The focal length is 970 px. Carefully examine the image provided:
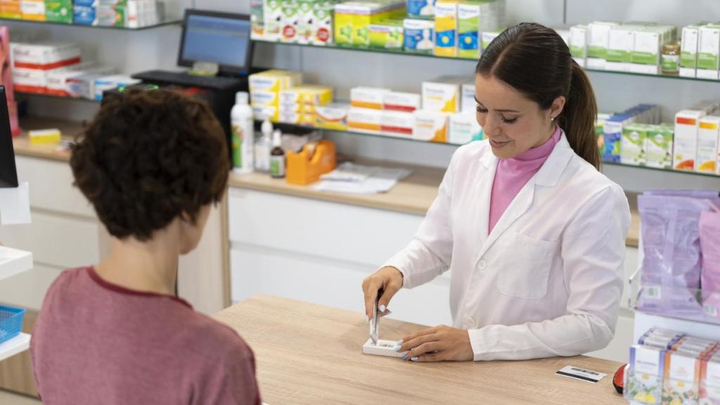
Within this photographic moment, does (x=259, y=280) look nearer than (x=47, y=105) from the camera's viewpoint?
Yes

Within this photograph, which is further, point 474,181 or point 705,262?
point 474,181

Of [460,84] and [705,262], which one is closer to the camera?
[705,262]

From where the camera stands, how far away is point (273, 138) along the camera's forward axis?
4016mm

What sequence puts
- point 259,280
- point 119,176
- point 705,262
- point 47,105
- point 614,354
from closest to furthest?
point 119,176 → point 705,262 → point 614,354 → point 259,280 → point 47,105

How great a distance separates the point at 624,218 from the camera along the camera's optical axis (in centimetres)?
218

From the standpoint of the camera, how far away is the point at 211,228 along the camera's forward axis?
401cm

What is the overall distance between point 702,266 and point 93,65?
3665 millimetres

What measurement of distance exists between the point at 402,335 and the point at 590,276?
455mm

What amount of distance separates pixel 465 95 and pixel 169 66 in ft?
5.06

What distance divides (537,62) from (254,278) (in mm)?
2208

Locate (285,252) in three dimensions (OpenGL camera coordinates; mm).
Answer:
(-308, -207, -3994)

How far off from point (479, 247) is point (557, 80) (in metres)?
0.44

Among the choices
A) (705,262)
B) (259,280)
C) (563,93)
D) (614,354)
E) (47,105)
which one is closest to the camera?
(705,262)

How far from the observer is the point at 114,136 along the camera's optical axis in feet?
4.09

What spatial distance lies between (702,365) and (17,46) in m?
3.75

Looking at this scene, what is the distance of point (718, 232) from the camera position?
149cm

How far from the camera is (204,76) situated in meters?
4.05

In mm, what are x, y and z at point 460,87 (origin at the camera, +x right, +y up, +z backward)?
(385, 438, -3701)

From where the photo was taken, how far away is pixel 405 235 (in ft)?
12.1

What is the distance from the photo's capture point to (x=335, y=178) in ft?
12.9

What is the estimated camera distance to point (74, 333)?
1303 millimetres

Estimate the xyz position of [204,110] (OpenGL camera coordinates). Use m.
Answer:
(-0.21, 0.12, -1.29)
